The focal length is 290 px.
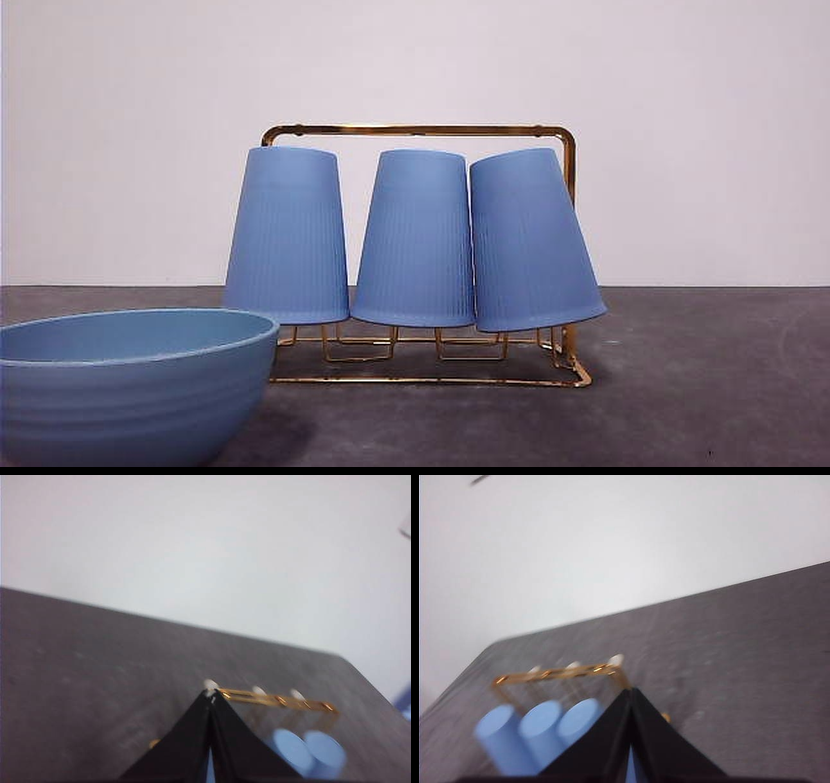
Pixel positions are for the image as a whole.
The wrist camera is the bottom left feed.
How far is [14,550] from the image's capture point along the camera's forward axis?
0.56m

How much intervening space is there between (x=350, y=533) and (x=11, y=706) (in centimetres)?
79.0

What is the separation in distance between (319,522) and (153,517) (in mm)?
402

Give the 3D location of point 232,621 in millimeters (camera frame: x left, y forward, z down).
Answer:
(-58, 782, -21)

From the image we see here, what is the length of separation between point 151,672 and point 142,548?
0.29 m

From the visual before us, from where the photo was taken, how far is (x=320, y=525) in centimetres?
71.9

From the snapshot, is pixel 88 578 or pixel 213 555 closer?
pixel 88 578

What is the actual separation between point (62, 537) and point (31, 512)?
6.4cm

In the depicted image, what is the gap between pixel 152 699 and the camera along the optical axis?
434 millimetres

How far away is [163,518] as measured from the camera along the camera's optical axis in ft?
2.00

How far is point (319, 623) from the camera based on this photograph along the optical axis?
33.66 inches

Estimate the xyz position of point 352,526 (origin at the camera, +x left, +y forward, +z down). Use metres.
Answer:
(-0.360, 0.740, -0.260)

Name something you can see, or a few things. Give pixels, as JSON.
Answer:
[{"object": "cupboard", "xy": [276, 699]}]

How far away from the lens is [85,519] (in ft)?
1.85

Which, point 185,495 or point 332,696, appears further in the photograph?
point 332,696

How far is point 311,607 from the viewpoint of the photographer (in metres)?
0.83

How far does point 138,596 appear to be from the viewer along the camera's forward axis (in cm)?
67.3

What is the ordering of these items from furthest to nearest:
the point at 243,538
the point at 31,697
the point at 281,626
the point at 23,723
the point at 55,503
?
the point at 281,626
the point at 243,538
the point at 55,503
the point at 31,697
the point at 23,723
